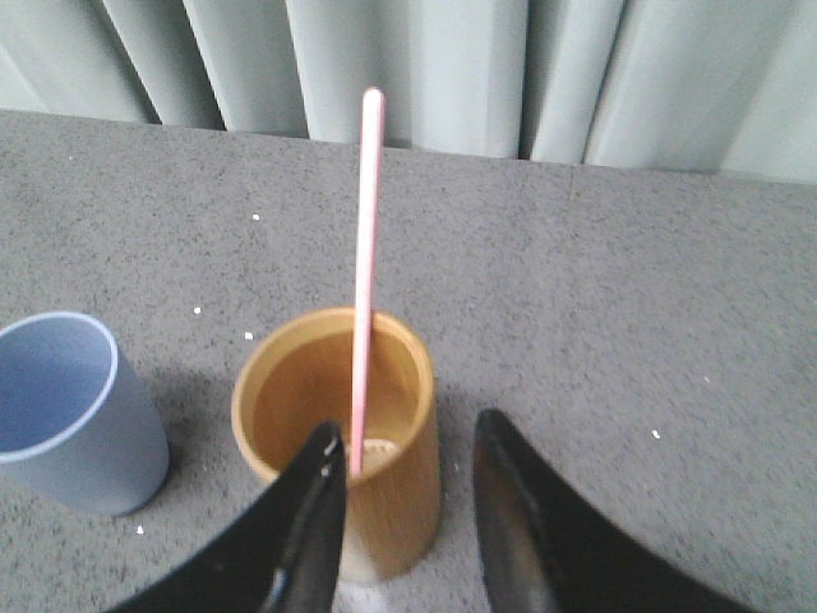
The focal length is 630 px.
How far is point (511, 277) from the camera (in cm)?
44.8
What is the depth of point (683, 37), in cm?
42.2
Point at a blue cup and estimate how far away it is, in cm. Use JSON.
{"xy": [83, 441], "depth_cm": 28.0}
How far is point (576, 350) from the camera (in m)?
0.406
